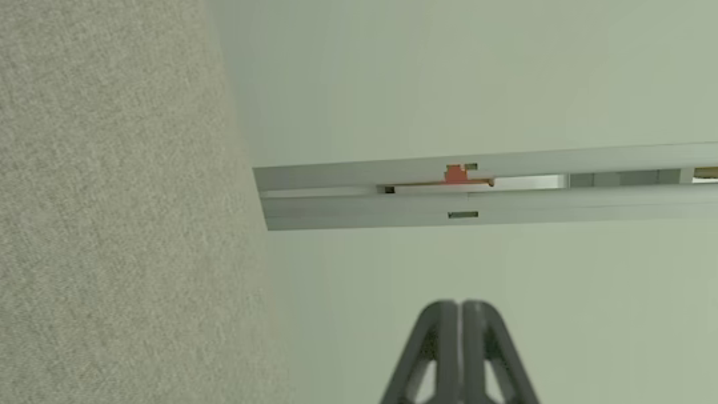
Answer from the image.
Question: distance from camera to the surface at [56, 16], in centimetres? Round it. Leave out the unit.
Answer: 24

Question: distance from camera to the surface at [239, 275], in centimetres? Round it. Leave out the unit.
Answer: 38

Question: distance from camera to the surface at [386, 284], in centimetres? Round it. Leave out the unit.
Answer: 80

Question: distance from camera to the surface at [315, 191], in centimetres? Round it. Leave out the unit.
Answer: 79

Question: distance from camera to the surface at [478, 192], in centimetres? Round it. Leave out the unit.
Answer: 74

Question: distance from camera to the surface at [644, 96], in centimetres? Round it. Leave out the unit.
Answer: 67

